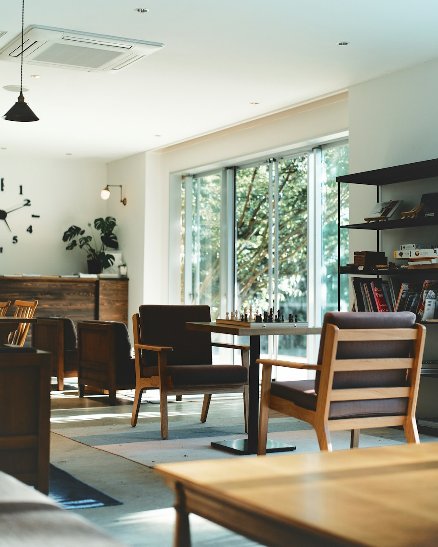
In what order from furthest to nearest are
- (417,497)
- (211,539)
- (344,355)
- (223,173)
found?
(223,173)
(344,355)
(211,539)
(417,497)

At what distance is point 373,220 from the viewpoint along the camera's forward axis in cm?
562

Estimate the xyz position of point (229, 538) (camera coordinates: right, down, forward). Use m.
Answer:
(0.04, 1.04, 2.63)

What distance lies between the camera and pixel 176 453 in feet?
13.5

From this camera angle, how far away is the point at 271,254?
8.04 m

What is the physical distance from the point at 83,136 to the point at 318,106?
334 cm

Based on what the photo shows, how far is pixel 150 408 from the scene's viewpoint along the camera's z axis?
19.6 feet

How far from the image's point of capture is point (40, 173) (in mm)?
10328

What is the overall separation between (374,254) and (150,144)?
15.3 ft

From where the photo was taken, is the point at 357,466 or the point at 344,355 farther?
the point at 344,355

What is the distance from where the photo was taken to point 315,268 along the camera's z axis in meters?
7.33

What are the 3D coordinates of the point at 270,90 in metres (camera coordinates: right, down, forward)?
(0.50, -1.80, 6.59)

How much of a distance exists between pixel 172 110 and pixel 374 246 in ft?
9.27

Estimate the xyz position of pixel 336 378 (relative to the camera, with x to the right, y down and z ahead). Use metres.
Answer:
(0.58, 0.52, 3.29)

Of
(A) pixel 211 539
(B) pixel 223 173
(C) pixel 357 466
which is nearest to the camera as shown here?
(C) pixel 357 466

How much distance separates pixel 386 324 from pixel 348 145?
332 cm

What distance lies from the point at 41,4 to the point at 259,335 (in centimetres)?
274

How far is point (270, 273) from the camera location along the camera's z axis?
317 inches

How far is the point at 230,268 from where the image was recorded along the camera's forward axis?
877 centimetres

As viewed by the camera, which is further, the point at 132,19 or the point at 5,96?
the point at 5,96

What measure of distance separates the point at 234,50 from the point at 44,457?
12.6 ft

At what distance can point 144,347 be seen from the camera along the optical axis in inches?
187

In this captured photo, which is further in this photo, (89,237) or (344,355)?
(89,237)
